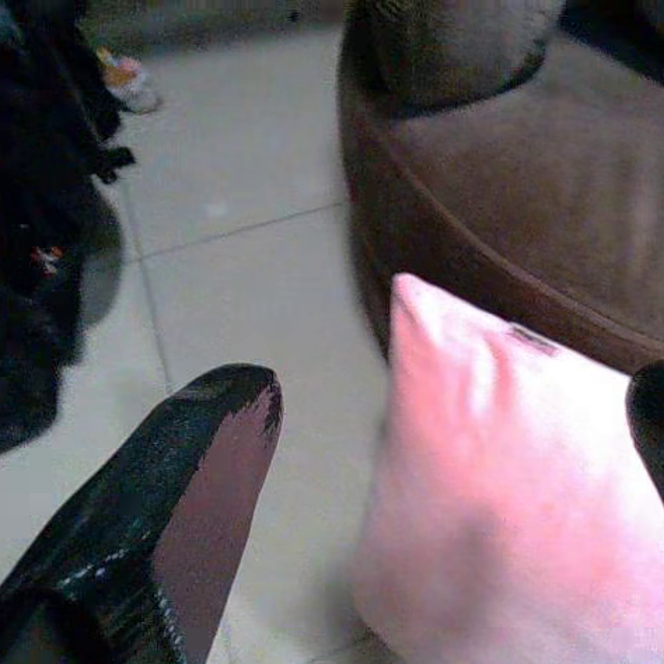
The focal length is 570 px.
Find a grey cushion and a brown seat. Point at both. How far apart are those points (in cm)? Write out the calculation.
Grey cushion: pixel (446, 52), depth ≈ 34.8 cm
Brown seat: pixel (589, 203), depth ≈ 33.8 cm
Difference in the image plane ≈ 12.7 cm
Depth difference = 34.8 - 33.8 = 1.0 cm
Straight-line distance = sqrt(difference in the image plane^2 + depth difference^2) = sqrt(12.7^2 + 1.0^2) = 12.7 cm
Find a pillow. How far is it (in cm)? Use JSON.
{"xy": [517, 549], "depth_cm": 31.1}
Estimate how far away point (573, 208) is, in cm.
33.9
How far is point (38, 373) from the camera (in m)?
0.62
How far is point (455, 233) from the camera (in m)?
0.37
